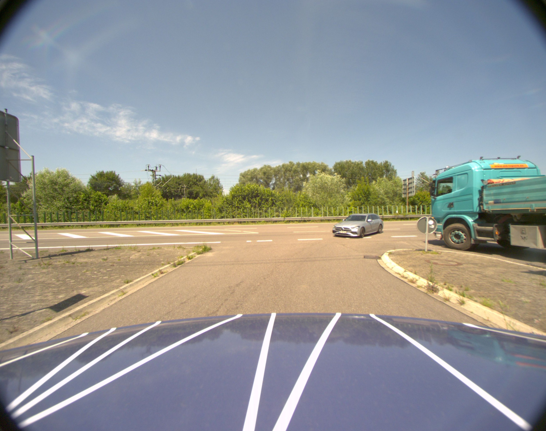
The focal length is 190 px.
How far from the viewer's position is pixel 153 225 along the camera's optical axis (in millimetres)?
22535

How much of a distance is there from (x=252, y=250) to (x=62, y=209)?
2929cm

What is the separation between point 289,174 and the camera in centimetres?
6257

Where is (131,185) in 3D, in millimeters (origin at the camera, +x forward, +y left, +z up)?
(60413, 45073, 10125)

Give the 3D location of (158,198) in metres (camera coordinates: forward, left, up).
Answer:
(26.01, 15.73, 2.60)

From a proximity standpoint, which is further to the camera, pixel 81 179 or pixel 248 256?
pixel 81 179

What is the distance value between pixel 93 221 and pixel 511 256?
1390 inches

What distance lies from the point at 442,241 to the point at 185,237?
14972 millimetres

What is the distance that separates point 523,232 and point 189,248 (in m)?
12.5

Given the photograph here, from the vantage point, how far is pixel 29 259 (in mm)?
7787

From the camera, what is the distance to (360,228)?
11.8 meters

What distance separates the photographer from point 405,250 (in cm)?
829

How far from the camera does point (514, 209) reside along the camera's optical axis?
5.66 metres

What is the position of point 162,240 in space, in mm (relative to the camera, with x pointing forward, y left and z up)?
(13126, 7638, -1542)

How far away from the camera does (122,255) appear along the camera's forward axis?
8.11m

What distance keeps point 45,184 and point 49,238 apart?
1434 cm

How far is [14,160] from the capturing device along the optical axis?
7299 millimetres

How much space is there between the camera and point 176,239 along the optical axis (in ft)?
43.5

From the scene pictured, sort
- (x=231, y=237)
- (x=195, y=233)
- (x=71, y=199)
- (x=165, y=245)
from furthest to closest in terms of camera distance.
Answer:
(x=71, y=199), (x=195, y=233), (x=231, y=237), (x=165, y=245)

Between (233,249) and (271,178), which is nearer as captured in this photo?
(233,249)

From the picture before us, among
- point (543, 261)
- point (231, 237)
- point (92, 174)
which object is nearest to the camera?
point (543, 261)

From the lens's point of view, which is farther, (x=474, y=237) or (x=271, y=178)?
(x=271, y=178)

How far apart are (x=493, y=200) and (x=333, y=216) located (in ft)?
59.1
